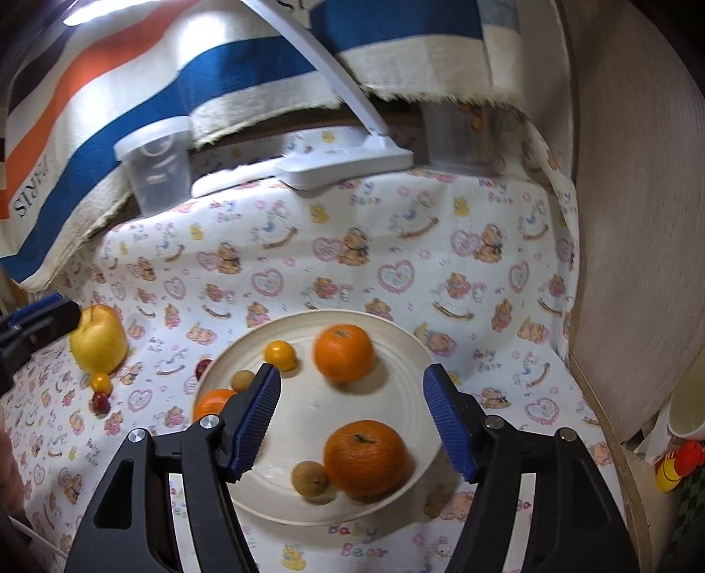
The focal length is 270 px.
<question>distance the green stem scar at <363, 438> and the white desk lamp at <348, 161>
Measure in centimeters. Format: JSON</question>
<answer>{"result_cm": 21.2}</answer>
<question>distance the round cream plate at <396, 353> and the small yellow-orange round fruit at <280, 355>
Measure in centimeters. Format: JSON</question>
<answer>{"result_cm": 10.1}</answer>
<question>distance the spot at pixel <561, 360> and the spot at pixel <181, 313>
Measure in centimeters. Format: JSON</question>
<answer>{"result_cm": 45.1}</answer>
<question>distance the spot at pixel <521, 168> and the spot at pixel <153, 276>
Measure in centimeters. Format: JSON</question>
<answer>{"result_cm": 47.0}</answer>
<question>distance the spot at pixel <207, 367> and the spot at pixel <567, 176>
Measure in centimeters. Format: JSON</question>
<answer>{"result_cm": 39.0}</answer>
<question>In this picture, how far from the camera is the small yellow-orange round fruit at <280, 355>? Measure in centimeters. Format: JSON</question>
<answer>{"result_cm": 22.3}</answer>
